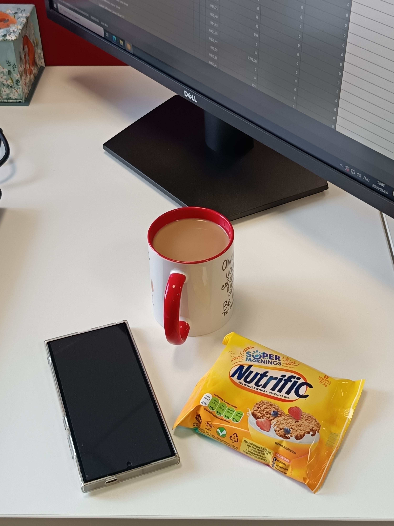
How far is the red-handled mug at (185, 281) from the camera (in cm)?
70.4
